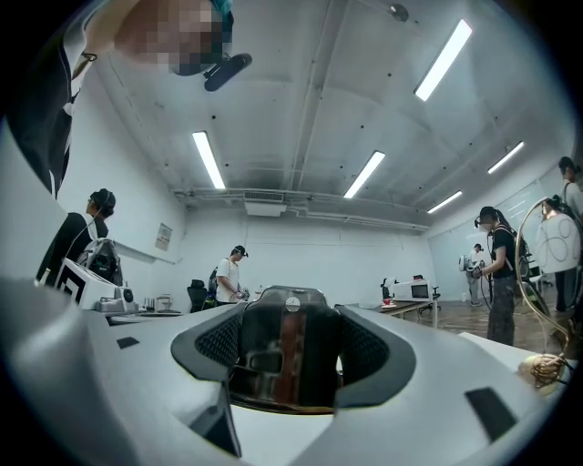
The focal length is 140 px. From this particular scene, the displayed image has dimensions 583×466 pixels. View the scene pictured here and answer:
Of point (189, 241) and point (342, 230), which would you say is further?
point (342, 230)

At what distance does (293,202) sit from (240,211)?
1.48 metres

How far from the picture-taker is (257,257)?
10.529 ft

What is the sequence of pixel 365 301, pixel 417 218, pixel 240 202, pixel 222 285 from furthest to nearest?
pixel 417 218
pixel 240 202
pixel 222 285
pixel 365 301

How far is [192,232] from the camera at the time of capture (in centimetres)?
311.4

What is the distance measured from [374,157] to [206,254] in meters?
3.94

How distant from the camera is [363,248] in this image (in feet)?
12.26

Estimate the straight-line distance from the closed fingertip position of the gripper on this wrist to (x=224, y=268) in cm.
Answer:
210.3

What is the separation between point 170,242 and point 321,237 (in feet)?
12.37

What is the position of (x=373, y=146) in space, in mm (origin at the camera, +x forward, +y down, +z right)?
(2308, -1867, 1686)

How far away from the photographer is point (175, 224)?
8.908 feet

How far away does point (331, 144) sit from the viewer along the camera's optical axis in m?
2.35

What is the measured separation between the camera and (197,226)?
3.19 meters

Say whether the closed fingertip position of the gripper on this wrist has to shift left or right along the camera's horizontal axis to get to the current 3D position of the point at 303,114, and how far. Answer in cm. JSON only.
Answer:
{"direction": "right", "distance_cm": 16.0}

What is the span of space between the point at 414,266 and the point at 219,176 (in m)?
6.10

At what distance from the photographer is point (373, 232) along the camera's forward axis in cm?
397.9

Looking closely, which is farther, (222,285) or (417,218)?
(417,218)

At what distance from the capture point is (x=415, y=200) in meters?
3.89

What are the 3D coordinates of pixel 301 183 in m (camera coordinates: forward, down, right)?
(3.417, -1.380, 0.233)

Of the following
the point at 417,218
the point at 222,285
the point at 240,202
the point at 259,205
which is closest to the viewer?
the point at 222,285

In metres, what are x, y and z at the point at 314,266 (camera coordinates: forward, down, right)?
(3.350, 0.749, 0.543)

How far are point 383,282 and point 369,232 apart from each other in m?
1.57

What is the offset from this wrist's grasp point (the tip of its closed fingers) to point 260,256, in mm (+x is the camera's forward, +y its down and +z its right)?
(3122, 428, -788)

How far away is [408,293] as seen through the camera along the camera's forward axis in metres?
1.39

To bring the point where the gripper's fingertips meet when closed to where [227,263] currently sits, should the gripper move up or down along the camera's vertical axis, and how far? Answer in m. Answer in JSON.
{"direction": "down", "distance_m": 0.365}

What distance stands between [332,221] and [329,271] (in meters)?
1.45

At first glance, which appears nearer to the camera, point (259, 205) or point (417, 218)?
point (259, 205)
